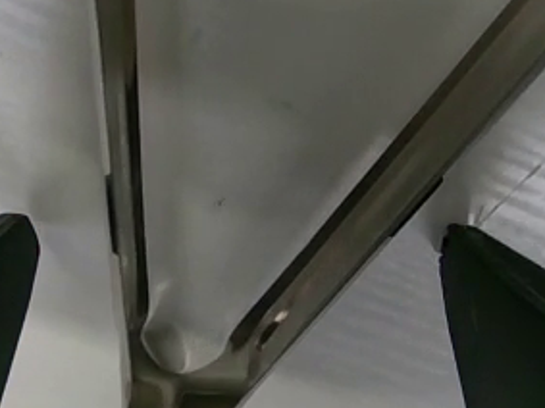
Of the two, the spot at [484, 68] and the spot at [501, 228], the one nearest the camera is the spot at [484, 68].
The distance between the lens and the spot at [501, 51] is 125 mm.
A straight line from the spot at [208, 0] to the spot at [486, 2] would be 45 mm long.
Going straight from the spot at [501, 51] to the spot at [339, 308] covers 67 mm.
